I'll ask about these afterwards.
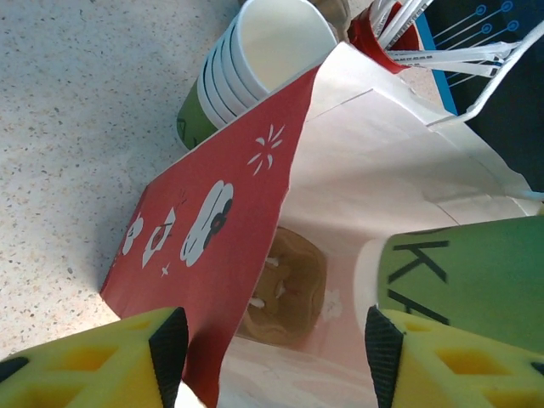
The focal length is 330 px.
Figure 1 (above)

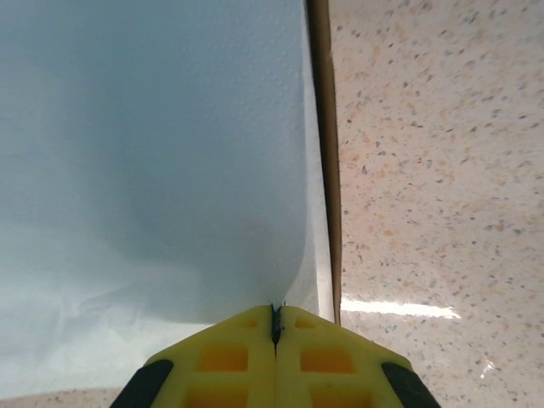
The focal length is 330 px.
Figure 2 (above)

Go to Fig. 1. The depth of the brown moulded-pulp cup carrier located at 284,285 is 36.4cm.
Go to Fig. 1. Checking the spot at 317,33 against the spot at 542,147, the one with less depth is the spot at 317,33.
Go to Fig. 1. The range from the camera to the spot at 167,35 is 36.0cm.
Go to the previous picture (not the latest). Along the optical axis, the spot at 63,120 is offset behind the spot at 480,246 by 14.3cm.
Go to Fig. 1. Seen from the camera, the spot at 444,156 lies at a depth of 16.6cm.
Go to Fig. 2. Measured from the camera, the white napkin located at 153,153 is 13.8cm away.
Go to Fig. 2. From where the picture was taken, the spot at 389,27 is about 13.1cm away.
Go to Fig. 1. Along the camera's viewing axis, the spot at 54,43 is 29.8cm out.
